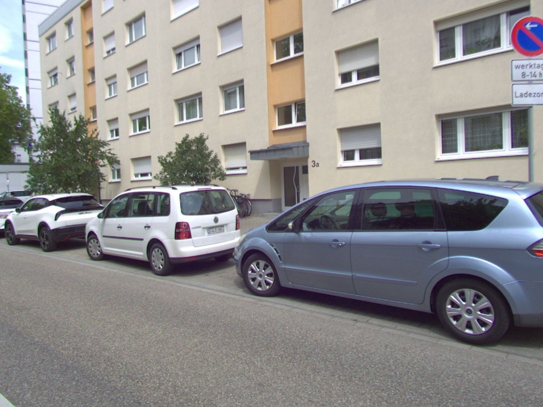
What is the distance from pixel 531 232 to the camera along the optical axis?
151 inches

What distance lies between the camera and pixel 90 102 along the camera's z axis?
95.5ft

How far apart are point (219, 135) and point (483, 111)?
36.9 ft

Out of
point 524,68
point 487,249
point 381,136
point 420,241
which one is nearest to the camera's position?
point 487,249

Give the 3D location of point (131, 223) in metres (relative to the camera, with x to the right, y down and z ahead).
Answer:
(-2.79, 0.39, 7.97)

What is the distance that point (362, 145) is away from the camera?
1469 centimetres

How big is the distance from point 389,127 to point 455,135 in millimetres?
1996

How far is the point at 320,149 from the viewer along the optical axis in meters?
15.4

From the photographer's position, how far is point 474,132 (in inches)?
486

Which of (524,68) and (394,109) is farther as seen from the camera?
(394,109)

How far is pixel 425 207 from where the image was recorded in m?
4.46

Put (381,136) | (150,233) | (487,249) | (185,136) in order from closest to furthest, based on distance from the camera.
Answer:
(487,249)
(150,233)
(381,136)
(185,136)

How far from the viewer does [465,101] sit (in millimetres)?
11920

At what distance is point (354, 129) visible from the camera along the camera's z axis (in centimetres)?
1456

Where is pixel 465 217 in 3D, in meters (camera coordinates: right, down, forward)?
(1.94, 0.13, 4.17)

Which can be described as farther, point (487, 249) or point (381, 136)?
point (381, 136)

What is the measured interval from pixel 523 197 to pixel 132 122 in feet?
79.9

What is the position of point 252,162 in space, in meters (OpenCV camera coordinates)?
(-0.85, -1.76, 17.77)

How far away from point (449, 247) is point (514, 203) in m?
0.71

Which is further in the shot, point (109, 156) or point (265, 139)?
point (109, 156)

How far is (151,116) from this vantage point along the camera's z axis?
2310 centimetres

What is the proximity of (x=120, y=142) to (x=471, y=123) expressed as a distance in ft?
67.8

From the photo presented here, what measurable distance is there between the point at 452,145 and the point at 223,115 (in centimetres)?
1024
